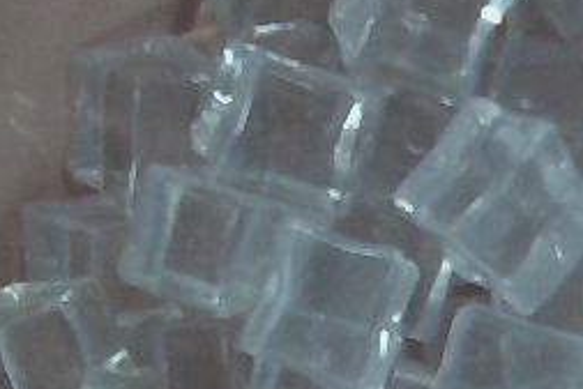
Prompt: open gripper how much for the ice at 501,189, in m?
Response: 0.028 m

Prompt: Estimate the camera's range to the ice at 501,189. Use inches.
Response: 6.5 in

